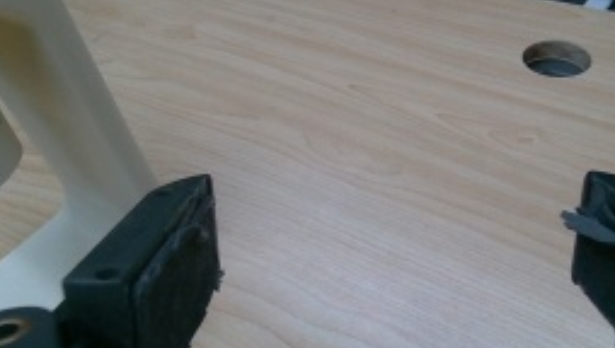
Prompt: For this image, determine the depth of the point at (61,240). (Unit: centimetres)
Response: About 31.8 cm from the camera.

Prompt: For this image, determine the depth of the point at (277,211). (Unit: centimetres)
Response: About 32.3 cm from the camera.

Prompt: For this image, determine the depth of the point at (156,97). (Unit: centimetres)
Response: About 43.1 cm from the camera.

